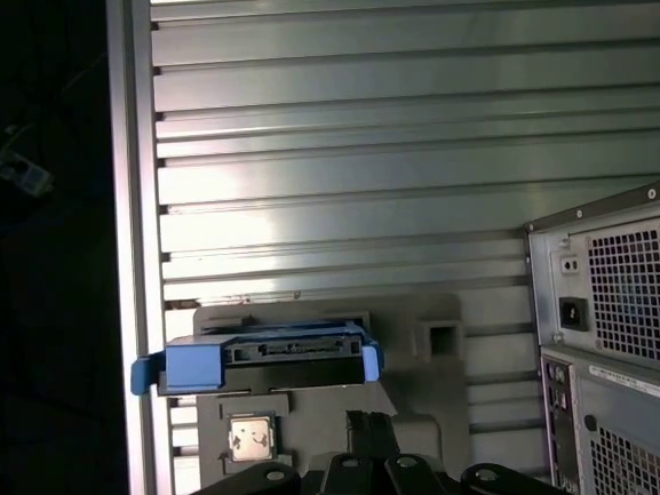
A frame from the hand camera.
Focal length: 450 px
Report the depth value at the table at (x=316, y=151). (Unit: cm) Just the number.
38.4
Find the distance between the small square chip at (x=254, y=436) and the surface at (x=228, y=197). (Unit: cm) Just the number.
19.3
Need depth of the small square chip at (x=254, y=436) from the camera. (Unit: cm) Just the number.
34.6
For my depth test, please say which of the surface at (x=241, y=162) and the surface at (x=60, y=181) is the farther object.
surface at (x=60, y=181)
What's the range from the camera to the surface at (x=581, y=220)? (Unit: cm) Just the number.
28.9
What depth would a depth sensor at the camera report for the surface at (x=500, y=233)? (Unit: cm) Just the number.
37.9
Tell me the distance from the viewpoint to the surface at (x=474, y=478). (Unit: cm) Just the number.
10.5
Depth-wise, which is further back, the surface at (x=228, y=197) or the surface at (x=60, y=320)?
surface at (x=60, y=320)
